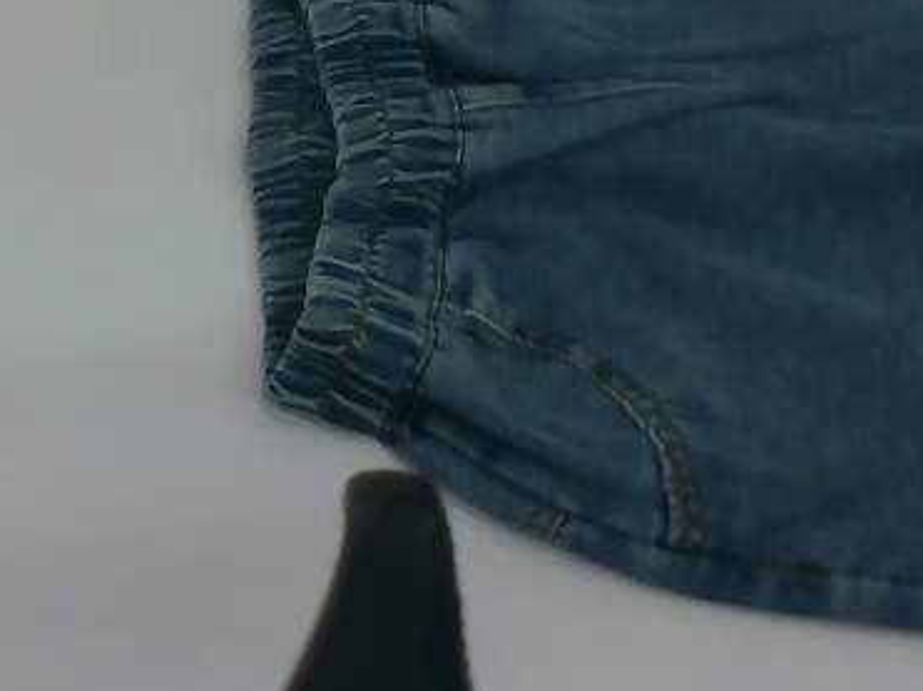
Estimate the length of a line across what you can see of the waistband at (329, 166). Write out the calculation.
Physical span ≈ 7.0 cm
Opposite edges: (250, 167), (458, 165)
Apparent span = √((458 - 250)² + (167 - 165)²) = 208 px
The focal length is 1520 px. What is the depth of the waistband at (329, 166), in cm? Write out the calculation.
Distance = focal length · physical span / apparent span = 1520 · 7.0 / 208 = 51.2 cm
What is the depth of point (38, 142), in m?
0.525
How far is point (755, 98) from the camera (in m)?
0.522
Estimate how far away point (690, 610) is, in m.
0.440
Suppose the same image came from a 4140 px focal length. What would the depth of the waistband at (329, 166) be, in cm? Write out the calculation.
Distance = focal length · physical span / apparent span = 4140 · 7.0 / 208 = 139.3 cm
